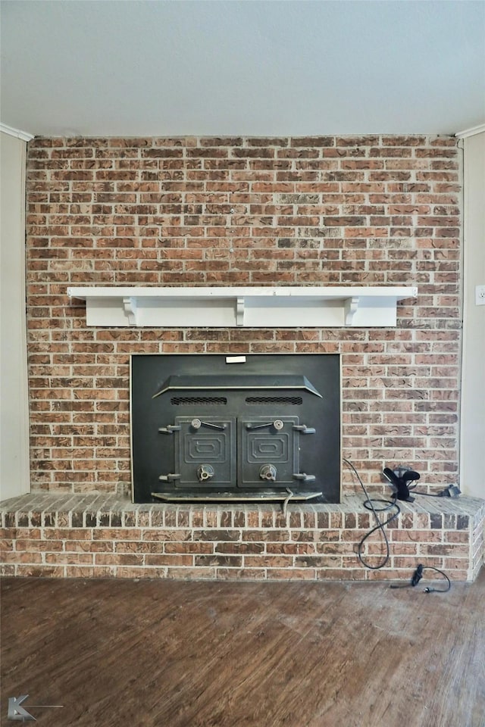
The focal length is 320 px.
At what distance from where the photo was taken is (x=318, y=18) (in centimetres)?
116

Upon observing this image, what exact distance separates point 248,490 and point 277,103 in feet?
6.65

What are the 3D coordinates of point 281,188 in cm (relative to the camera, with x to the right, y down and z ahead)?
(23, -101, 183)

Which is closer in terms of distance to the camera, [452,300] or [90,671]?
[90,671]

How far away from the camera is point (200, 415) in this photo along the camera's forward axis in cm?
177

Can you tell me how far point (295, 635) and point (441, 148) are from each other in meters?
2.57

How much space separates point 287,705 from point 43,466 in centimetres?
161

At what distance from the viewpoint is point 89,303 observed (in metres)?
1.80

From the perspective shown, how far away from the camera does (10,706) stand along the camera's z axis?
1.03m

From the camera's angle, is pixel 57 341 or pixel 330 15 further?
pixel 57 341

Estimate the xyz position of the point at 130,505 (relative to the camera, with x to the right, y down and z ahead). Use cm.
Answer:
(-61, 78, 172)

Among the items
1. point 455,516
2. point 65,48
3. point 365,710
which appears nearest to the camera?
point 365,710

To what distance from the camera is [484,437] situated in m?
1.77

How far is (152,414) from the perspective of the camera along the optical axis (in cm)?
179

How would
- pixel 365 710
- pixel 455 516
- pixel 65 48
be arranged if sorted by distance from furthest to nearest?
pixel 455 516 → pixel 65 48 → pixel 365 710

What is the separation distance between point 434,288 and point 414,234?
1.09 feet

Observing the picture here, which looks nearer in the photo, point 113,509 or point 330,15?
point 330,15

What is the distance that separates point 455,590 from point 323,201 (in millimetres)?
2168

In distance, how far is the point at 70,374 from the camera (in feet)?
6.04

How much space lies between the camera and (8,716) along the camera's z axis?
39.7 inches

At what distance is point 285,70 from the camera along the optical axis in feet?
4.52

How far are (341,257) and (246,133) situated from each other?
2.92 ft

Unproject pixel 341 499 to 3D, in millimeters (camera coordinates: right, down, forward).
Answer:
(553, 761, 1764)
